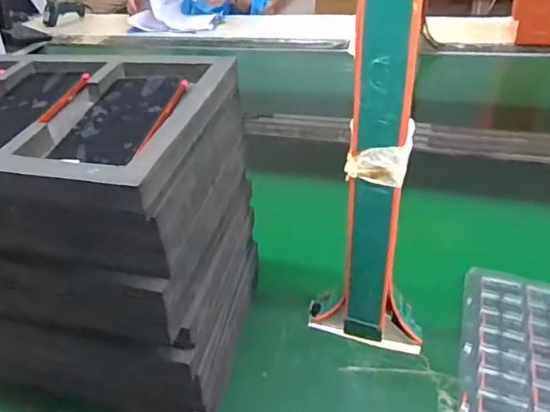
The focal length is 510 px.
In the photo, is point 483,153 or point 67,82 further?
point 483,153

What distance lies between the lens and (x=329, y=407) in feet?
1.835

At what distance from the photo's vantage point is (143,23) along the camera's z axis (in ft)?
5.440

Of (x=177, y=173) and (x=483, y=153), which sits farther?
(x=483, y=153)

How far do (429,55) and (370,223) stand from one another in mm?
1040

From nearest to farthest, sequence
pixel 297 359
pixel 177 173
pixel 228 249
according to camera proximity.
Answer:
pixel 177 173, pixel 228 249, pixel 297 359

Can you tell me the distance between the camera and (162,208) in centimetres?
36.2

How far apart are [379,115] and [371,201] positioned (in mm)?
89

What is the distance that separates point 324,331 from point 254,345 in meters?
0.085

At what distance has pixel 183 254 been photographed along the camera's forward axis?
40.5cm

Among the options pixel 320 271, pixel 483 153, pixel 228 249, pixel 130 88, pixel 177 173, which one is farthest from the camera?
pixel 483 153

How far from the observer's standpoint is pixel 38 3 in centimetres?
215.6

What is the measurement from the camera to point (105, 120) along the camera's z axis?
417 mm

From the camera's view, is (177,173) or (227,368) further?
(227,368)

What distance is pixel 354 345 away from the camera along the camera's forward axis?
24.32 inches

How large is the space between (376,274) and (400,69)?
0.736 feet

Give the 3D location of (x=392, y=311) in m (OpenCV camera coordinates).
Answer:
(0.123, 0.111, 0.594)

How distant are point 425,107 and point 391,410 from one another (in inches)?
43.71

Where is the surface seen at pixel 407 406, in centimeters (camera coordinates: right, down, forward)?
(12.7, 19.8, 55.8)

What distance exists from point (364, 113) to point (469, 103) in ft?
3.722

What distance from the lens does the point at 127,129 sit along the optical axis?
1.319ft

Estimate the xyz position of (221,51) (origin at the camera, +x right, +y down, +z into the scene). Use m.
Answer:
(-0.170, -0.480, 1.522)

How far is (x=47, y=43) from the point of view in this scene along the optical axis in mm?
1584
